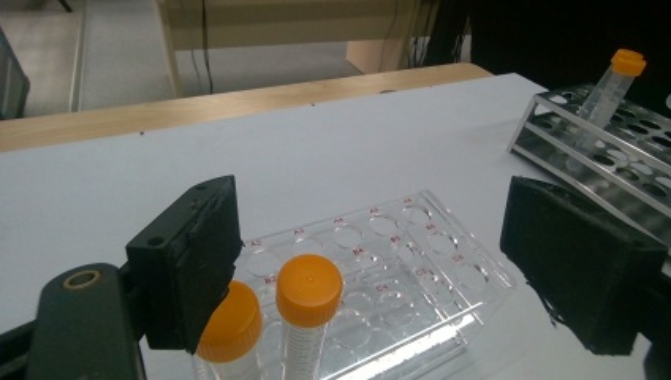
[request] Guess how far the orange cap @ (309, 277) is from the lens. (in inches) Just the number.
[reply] 4.2
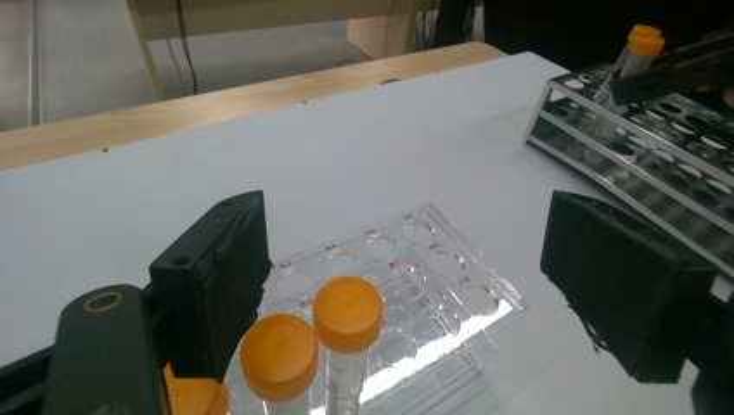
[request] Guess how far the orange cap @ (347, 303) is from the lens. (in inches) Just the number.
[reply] 4.4
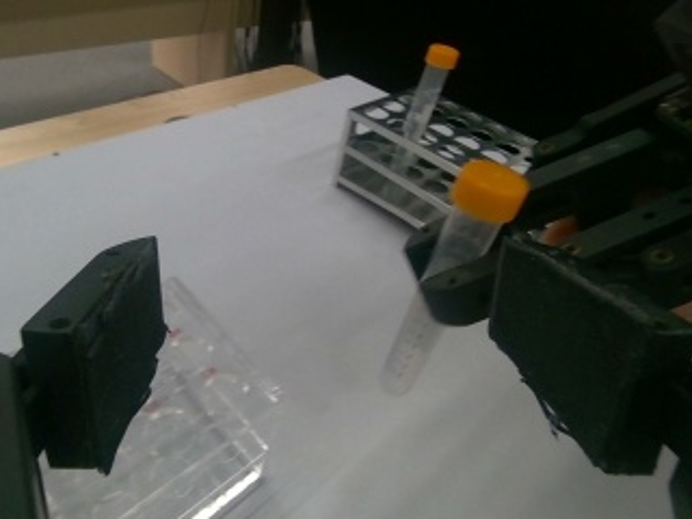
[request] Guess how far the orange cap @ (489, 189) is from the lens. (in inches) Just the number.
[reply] 5.6
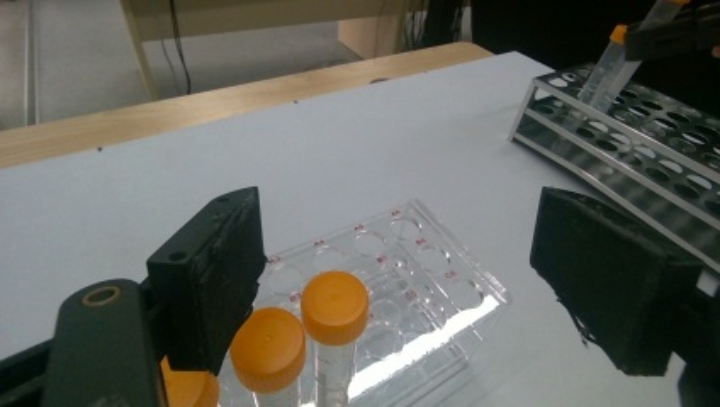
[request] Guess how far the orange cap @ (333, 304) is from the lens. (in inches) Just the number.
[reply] 4.3
